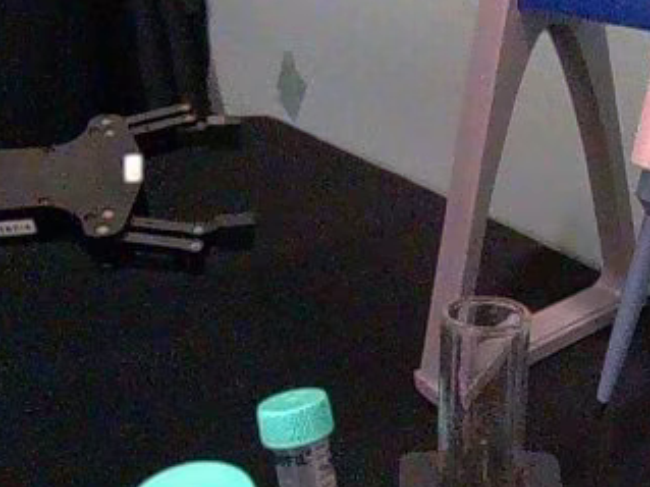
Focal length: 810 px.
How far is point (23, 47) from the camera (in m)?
0.93
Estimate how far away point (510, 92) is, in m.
0.38
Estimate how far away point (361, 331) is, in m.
0.50
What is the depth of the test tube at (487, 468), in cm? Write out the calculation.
Physical span ≈ 1.4 cm
Endpoints: (441, 467), (520, 469)
Apparent span = sqrt((520 - 441)^2 + (469 - 467)^2) = 79 px
Depth = focal length * physical span / apparent span = 810 * 1.4 / 79 = 14.4 cm
